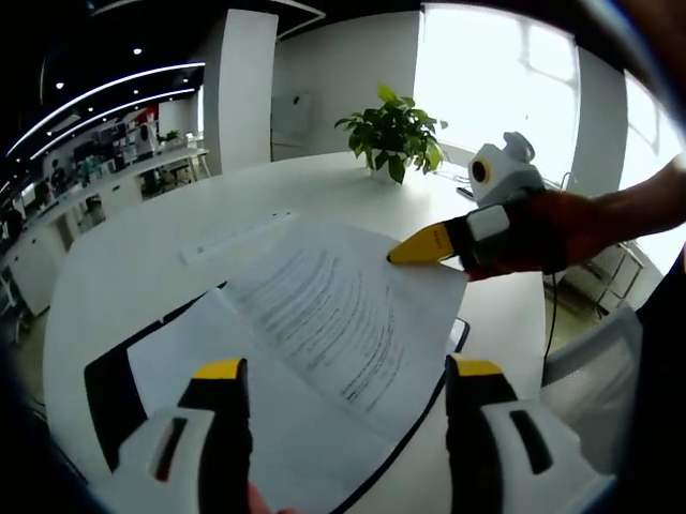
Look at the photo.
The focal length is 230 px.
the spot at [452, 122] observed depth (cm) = 186.2
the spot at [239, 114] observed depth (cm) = 206.5
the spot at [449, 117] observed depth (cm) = 185.0
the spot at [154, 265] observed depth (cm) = 32.6
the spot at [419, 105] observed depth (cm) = 196.5
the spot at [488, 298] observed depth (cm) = 32.6
